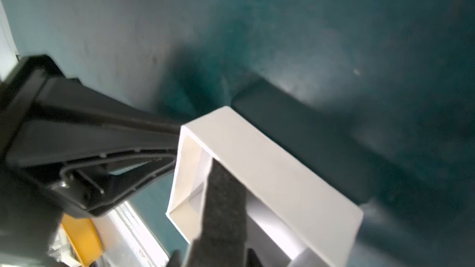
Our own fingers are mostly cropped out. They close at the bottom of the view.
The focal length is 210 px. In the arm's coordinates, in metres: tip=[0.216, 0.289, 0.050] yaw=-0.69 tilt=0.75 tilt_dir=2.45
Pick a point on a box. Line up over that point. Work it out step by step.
Box: at (276, 169)
Going straight down, the gripper lands at: (252, 218)
Gap right in the image: about 0.012 m
Gap up in the image: about 0.041 m
Image right, in the arm's axes = (cos(yaw), sin(yaw)) = (cos(-0.69), sin(-0.69)) = (0.771, -0.637)
Image up, in the arm's axes = (-sin(yaw), cos(yaw)) = (0.637, 0.771)
Move = gap right * image right + gap up * image up = 0.012 * (0.771, -0.637) + 0.041 * (0.637, 0.771) = (0.035, 0.024) m
New position = tip + move = (0.216, 0.289) + (0.035, 0.024) = (0.251, 0.313) m
Distance to move = sqrt(0.035^2 + 0.024^2) = 0.042 m
Lined up before moving (within 0.02 m)? 0.042 >= 0.02, so no
